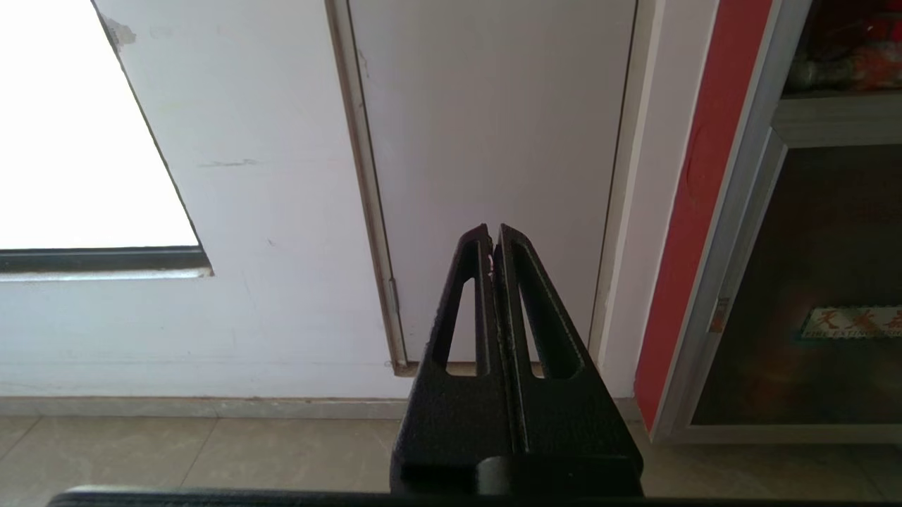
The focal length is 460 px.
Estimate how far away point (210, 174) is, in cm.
99.9
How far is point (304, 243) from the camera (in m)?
1.086
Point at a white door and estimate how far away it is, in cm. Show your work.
Pixel: (493, 141)
Edges: (378, 180), (610, 180)
Span in the image = 610 − 378 = 232 px
Actual span ≈ 49.9 cm
Depth = focal length × actual span / span in the image = 460 × 49.9 / 232 = 98.9 cm
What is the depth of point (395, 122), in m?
0.935
